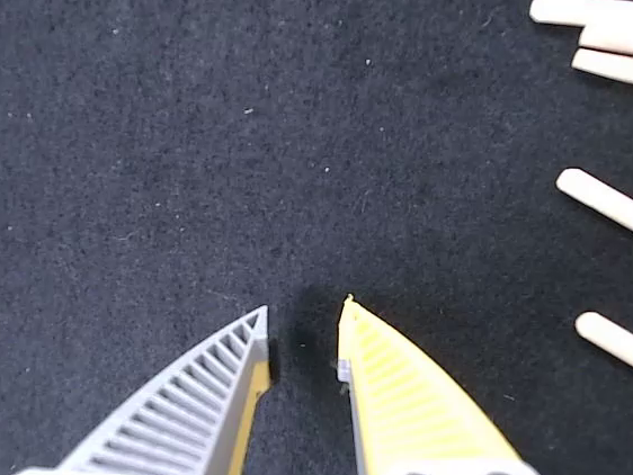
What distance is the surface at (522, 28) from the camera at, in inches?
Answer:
4.6in
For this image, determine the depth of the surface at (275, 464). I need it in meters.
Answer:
0.125m
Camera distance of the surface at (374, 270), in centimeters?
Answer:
12.2cm
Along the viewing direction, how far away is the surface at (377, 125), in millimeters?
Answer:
122mm
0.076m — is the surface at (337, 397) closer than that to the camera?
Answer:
Nope
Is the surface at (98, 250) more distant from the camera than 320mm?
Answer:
Nope
